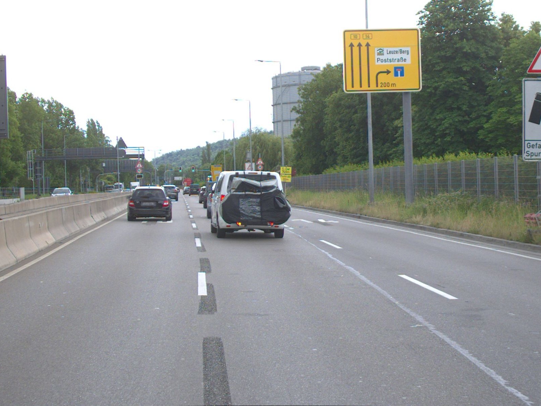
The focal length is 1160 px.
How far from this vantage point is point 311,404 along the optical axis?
8066mm

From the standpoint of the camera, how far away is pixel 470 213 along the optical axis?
1372 inches

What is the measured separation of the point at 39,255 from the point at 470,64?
5336 centimetres

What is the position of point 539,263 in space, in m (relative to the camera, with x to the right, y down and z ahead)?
(5.06, 1.12, 21.80)

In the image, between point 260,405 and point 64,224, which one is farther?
point 64,224

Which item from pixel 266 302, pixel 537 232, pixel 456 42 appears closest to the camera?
pixel 266 302

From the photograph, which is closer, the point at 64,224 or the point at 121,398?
the point at 121,398

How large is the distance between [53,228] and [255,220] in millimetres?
5344

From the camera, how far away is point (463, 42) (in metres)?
74.2

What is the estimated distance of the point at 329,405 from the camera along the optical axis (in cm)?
805

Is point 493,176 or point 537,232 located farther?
point 493,176

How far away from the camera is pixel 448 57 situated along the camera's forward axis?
73201 millimetres

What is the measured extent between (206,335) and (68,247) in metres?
15.5

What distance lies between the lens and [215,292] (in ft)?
52.7

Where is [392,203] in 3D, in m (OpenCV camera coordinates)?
(5.34, 0.04, 50.62)

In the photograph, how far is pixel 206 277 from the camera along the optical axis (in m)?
18.7

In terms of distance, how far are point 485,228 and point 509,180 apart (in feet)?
18.4

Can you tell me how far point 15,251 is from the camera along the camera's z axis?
20.9 meters

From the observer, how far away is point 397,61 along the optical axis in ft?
151

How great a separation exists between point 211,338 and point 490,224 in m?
20.9

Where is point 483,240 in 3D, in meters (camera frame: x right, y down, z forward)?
(5.52, 0.95, 30.10)

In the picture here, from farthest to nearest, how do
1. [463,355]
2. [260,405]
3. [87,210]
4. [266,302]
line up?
[87,210] > [266,302] > [463,355] > [260,405]

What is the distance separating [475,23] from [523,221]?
1764 inches
